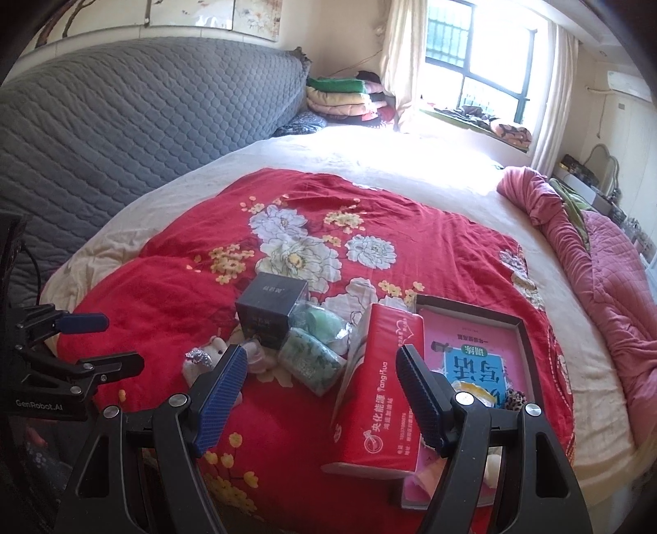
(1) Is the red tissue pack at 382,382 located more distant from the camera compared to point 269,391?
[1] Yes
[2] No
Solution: 2
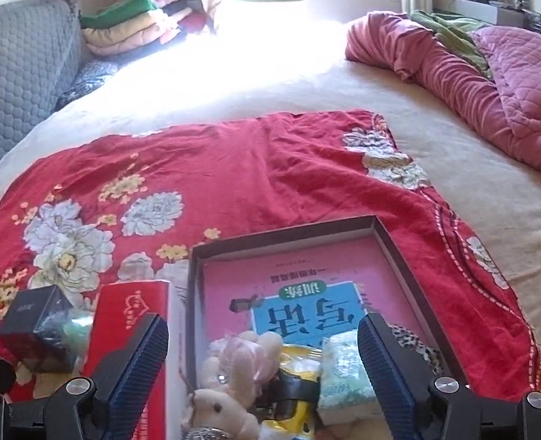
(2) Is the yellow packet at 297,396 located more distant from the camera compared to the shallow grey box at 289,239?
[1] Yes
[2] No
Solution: 2
